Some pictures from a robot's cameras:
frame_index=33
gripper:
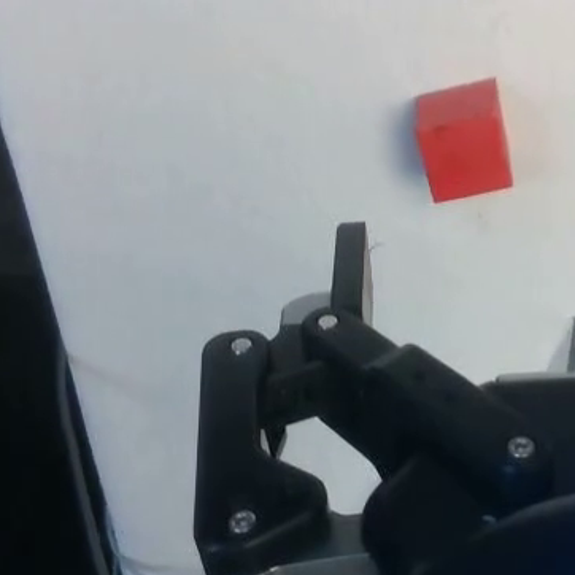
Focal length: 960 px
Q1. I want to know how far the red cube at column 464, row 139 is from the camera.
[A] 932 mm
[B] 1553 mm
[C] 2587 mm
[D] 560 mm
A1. D

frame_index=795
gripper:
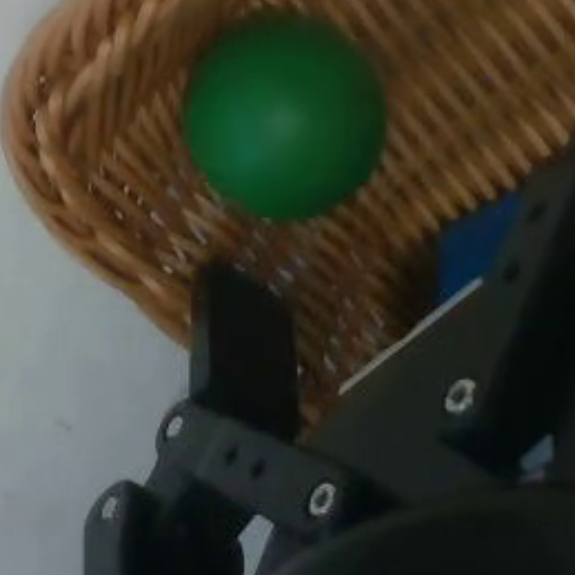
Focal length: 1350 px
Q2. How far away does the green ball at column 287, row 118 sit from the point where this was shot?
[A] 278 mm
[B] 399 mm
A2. A

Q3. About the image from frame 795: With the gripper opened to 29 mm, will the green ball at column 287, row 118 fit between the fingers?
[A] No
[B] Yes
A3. A

